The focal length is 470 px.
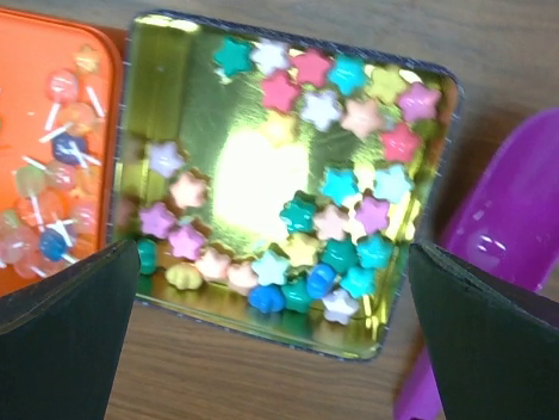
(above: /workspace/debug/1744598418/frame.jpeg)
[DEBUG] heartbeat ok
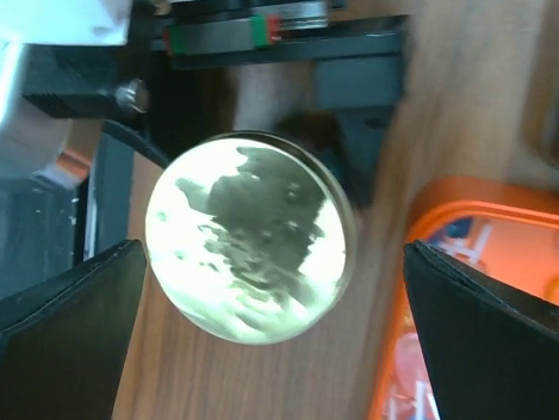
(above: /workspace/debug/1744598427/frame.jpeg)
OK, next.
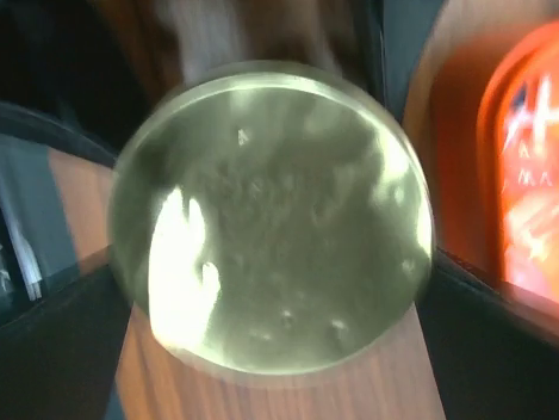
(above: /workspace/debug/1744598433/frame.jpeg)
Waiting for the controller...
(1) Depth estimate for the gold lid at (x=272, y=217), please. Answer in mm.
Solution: 117mm
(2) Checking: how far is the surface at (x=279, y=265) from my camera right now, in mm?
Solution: 120mm
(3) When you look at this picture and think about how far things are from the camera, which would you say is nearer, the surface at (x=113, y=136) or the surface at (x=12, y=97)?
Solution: the surface at (x=12, y=97)
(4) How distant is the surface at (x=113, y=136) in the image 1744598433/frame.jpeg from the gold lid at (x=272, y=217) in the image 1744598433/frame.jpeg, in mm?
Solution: 58mm
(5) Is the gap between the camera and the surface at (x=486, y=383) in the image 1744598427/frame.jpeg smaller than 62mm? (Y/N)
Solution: N
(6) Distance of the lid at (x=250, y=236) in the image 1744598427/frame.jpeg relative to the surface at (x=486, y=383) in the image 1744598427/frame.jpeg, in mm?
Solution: 104mm
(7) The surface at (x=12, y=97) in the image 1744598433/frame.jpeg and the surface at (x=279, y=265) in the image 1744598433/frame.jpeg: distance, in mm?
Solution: 74mm
